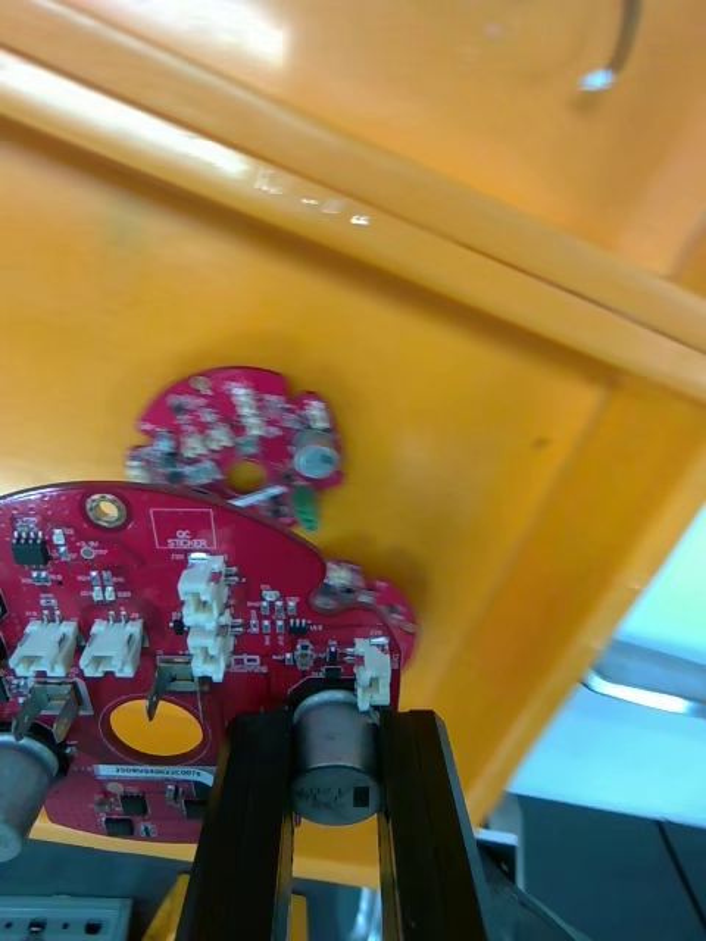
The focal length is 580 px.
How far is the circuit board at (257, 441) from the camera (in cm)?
24.0
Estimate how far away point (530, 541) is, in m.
0.296
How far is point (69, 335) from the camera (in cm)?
23.6
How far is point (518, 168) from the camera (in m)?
0.227
